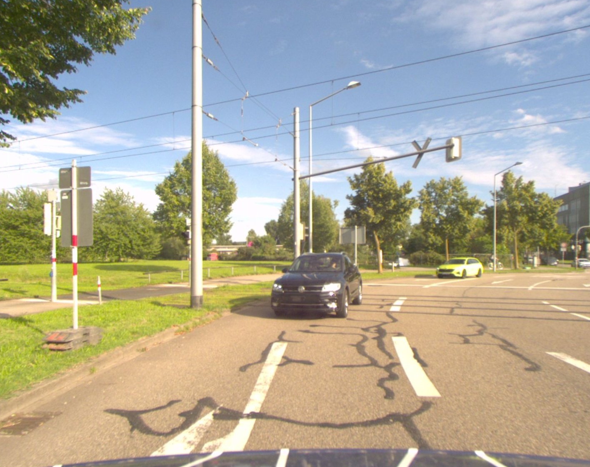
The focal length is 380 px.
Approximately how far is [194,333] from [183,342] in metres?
0.81

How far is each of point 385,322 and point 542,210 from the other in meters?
38.5

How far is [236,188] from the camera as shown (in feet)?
92.0

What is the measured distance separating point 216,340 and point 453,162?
12284mm

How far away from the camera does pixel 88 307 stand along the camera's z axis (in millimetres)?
12084

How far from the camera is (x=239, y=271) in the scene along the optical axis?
31.8 meters

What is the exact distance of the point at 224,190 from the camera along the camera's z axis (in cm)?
2865

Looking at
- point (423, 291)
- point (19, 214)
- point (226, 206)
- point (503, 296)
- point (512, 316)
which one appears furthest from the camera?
point (19, 214)

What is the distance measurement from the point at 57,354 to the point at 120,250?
46.1 m

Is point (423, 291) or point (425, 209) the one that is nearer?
point (423, 291)

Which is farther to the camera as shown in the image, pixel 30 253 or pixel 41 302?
pixel 30 253

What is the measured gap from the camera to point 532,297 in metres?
14.3

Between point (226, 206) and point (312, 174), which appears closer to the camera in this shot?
point (312, 174)

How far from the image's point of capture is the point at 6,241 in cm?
4329

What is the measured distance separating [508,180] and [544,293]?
29.2m

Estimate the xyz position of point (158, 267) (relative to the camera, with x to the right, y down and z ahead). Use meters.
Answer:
(-12.43, 3.15, 34.14)

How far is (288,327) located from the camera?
8.76 metres

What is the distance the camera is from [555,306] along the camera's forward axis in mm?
11774

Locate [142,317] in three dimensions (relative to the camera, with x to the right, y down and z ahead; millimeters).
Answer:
(-3901, 2147, 9477)

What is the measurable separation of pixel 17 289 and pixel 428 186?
34.4 metres

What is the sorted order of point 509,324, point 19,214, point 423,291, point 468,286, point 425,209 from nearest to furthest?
point 509,324
point 423,291
point 468,286
point 425,209
point 19,214

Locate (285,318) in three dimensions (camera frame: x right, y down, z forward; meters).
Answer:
(-0.24, 2.18, 9.61)

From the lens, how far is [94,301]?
46.2 ft
